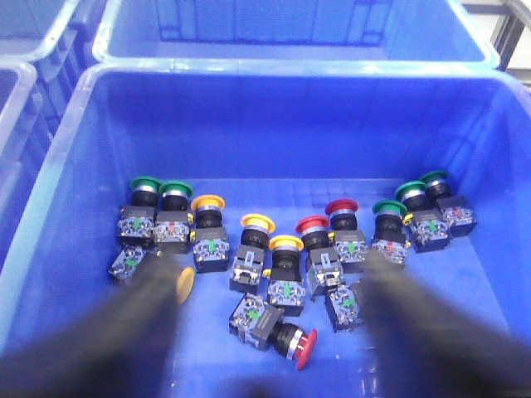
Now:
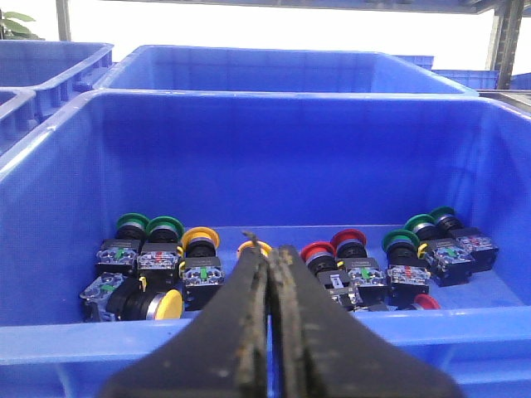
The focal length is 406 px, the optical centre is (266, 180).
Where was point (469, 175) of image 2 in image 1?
[469, 144]
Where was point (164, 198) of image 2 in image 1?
[173, 158]
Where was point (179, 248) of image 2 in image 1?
[189, 214]
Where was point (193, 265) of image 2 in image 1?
[202, 238]
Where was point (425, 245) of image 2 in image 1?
[411, 215]
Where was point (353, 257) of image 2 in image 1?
[343, 229]
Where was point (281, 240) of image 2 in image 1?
[281, 196]
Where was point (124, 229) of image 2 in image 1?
[139, 194]
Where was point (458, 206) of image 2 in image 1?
[452, 168]
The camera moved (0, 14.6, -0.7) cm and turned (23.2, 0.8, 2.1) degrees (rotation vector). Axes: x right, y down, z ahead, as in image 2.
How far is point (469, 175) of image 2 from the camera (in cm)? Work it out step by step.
Match in image 1: (469, 144)
Lens distortion: small
With the camera's turn undone = (469, 144) rotated by (-23.2, -0.8, -2.1) degrees = (472, 305)
Disparity in y = 305 - 175 = 130 px
Pixels from centre = 305 - 180 = 125 px
Depth = (focal length * move down - pixels from centre * move ahead) / disparity = (406 * 14.6 - 125 * (-0.7)) / 130 = (5927.6 - (-87.5)) / 130 = 6015.1 / 130 = 46.3 cm
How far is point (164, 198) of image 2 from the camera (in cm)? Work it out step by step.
Match in image 1: (173, 158)
Lens distortion: small
With the camera's turn undone = (173, 158) rotated by (-23.2, -0.8, -2.1) degrees = (163, 333)
Disparity in y = 333 - 198 = 135 px
Pixels from centre = 333 - 180 = 153 px
Depth = (focal length * move down - pixels from centre * move ahead) / disparity = (406 * 14.6 - 153 * (-0.7)) / 135 = (5927.6 - (-107.1)) / 135 = 6034.7 / 135 = 44.7 cm
